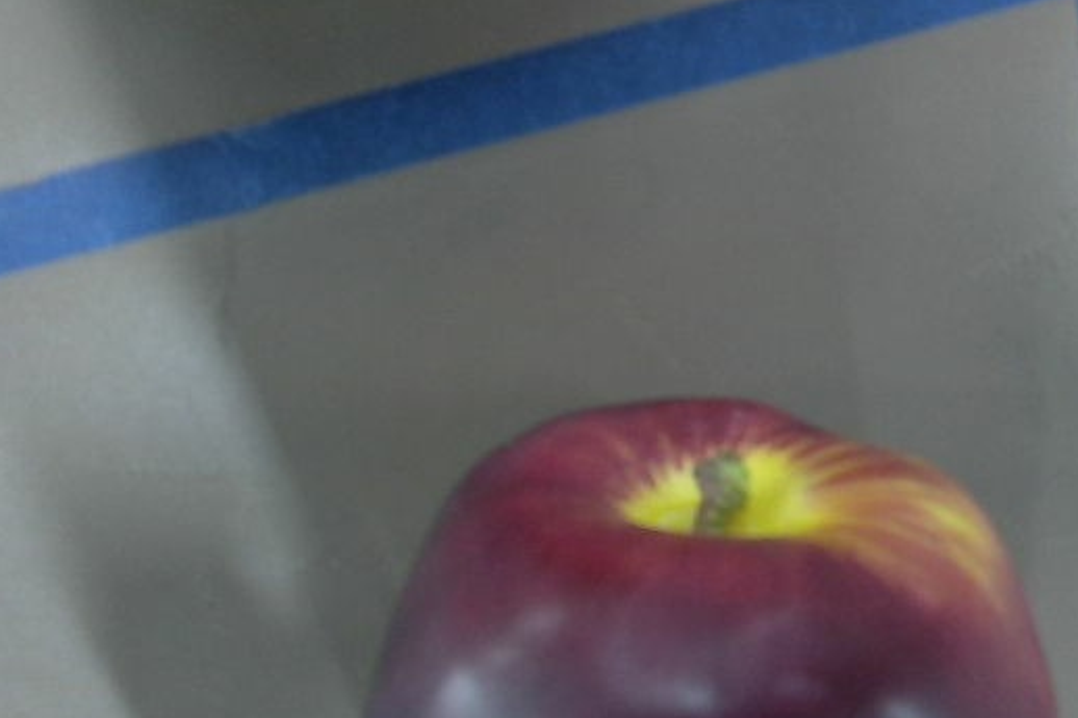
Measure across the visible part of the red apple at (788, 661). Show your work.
True size ≈ 10.3 cm
Edges: (381, 661), (1043, 661)
Size in the image = 1043 - 381 = 662 px
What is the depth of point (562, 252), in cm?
13.1
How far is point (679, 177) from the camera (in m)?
0.13
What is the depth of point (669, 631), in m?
0.11
